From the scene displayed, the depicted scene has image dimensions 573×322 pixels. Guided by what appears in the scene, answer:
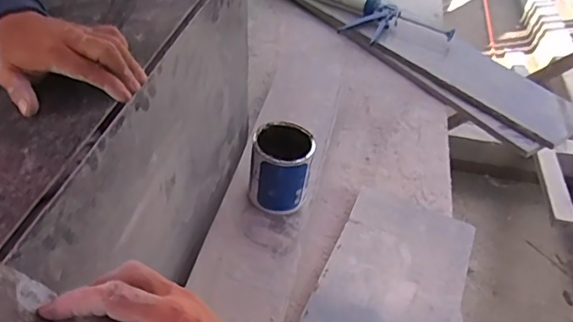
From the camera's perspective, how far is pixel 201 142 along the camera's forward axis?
0.769m

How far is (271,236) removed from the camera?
31.83 inches

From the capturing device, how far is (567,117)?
133.9 centimetres

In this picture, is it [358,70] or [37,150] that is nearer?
[37,150]

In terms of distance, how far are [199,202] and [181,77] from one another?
25.0 centimetres

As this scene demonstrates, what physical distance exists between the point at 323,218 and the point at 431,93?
55.4 cm

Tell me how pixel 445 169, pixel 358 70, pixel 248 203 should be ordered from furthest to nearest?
pixel 358 70
pixel 445 169
pixel 248 203

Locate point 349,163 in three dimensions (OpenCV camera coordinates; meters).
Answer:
(0.137, 0.007, 1.090)

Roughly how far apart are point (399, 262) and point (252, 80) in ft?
2.156

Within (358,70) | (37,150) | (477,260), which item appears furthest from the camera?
(477,260)

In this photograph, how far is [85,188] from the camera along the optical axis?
440 millimetres

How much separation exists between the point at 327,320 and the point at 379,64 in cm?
85.1

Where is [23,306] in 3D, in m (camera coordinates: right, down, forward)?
(-0.181, 0.100, 0.339)

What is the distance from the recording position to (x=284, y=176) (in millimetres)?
774

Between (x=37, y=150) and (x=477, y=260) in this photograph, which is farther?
(x=477, y=260)

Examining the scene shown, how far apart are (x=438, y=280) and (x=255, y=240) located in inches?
12.51

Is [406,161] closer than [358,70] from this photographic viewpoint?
Yes

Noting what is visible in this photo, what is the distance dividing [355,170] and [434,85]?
0.403 m

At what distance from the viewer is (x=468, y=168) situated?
7.409 ft

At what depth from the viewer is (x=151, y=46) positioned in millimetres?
578

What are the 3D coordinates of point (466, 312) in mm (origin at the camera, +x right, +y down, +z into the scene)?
(618, 518, 1704)

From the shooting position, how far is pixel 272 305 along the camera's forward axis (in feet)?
2.333

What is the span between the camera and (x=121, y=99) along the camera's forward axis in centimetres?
49.2
